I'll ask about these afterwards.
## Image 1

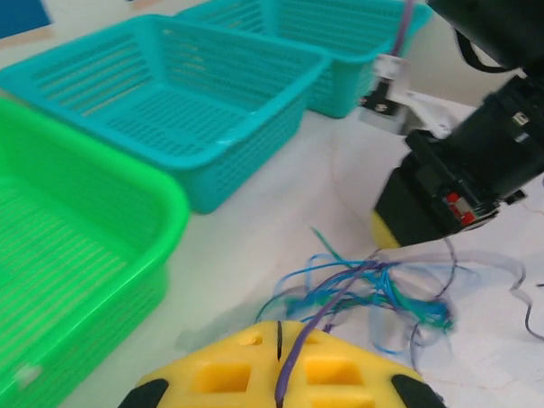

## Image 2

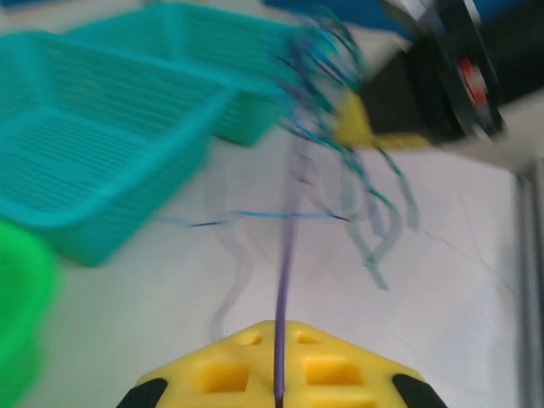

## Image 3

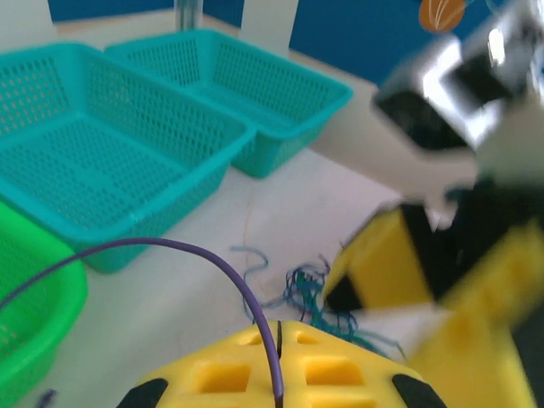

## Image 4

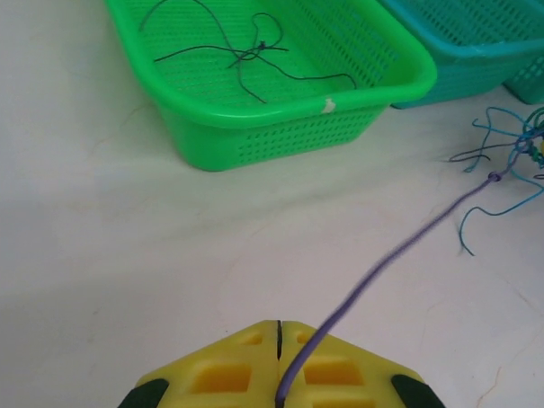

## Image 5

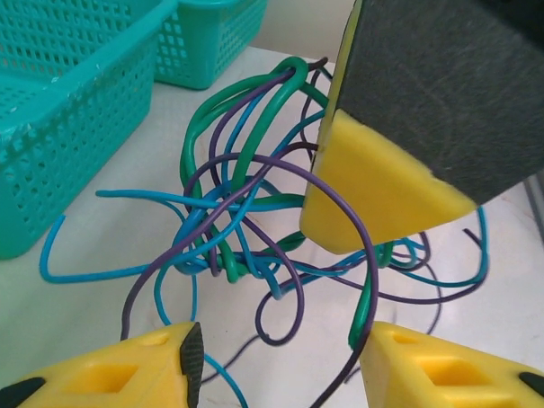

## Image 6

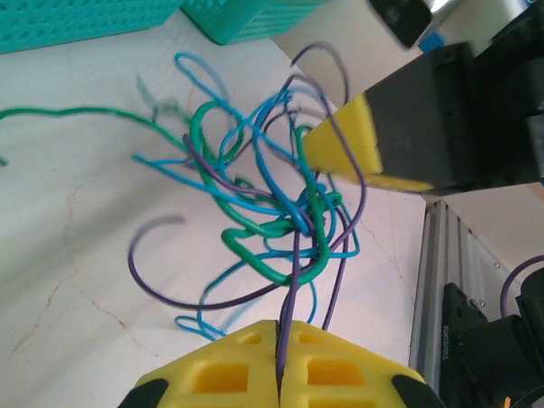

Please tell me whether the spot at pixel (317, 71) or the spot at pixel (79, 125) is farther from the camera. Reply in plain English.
In this photo, of the spot at pixel (317, 71) and the spot at pixel (79, 125), the more distant one is the spot at pixel (317, 71).
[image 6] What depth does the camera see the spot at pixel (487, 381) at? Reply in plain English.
The camera depth at the spot at pixel (487, 381) is 30.4 cm.
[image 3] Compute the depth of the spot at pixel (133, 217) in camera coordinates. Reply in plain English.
The spot at pixel (133, 217) has a depth from the camera of 29.8 cm.
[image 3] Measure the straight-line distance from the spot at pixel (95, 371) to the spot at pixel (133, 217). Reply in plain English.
Measured in 3D, the distance from the spot at pixel (95, 371) to the spot at pixel (133, 217) is 13.6 cm.
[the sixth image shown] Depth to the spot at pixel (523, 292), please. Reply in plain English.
The camera sees the spot at pixel (523, 292) at a depth of 30.0 cm.
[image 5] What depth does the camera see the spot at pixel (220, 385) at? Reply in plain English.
Relative to the camera, the spot at pixel (220, 385) sits at a depth of 19.0 cm.
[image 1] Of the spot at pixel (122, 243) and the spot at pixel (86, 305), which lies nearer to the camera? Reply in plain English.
Of the spot at pixel (122, 243) and the spot at pixel (86, 305), nearest the camera position is the spot at pixel (86, 305).
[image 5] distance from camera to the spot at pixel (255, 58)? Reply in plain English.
The estimated depth of the spot at pixel (255, 58) from the camera is 47.4 cm.
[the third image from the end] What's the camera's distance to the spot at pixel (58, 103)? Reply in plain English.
The distance between the lens and the spot at pixel (58, 103) is 30.8 cm.
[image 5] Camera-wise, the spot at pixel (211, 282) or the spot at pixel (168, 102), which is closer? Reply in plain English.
In the comparison between the spot at pixel (211, 282) and the spot at pixel (168, 102), the closer to the camera is the spot at pixel (211, 282).
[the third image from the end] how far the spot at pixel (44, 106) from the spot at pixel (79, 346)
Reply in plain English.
The distance from the spot at pixel (44, 106) to the spot at pixel (79, 346) is 21.0 cm.
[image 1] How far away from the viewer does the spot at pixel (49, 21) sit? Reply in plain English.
The picture puts the spot at pixel (49, 21) at a depth of 48.8 cm.
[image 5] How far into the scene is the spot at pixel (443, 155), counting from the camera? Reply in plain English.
The picture puts the spot at pixel (443, 155) at a depth of 7.0 cm.
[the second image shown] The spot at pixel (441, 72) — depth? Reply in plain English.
The camera sees the spot at pixel (441, 72) at a depth of 17.9 cm.
